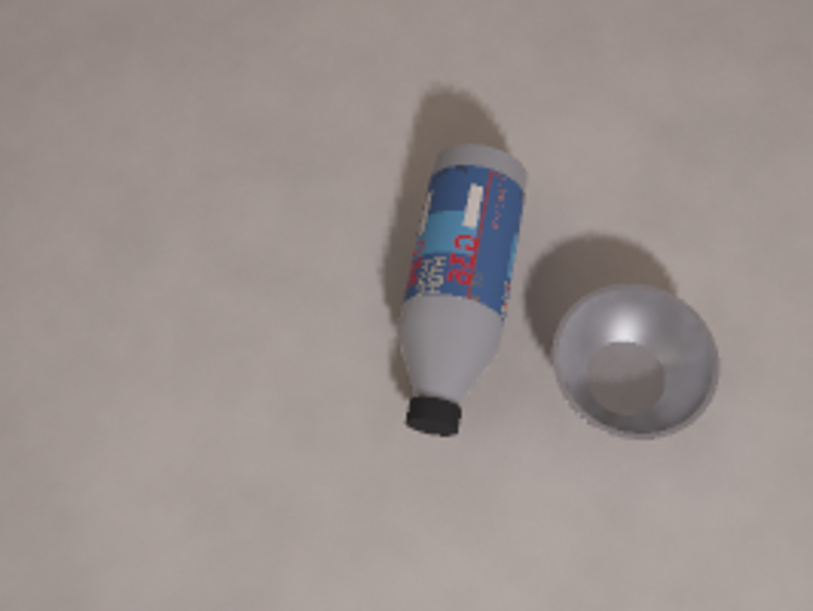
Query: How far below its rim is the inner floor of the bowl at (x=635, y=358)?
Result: around 32 mm
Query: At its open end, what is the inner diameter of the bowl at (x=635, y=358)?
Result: around 87 mm
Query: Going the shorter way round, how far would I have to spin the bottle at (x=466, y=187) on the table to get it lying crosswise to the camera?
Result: around 79 degrees
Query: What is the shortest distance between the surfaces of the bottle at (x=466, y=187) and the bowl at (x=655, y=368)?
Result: around 30 mm
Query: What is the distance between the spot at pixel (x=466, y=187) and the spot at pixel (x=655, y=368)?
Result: around 156 mm
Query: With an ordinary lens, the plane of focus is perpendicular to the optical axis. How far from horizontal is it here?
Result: around 24 degrees
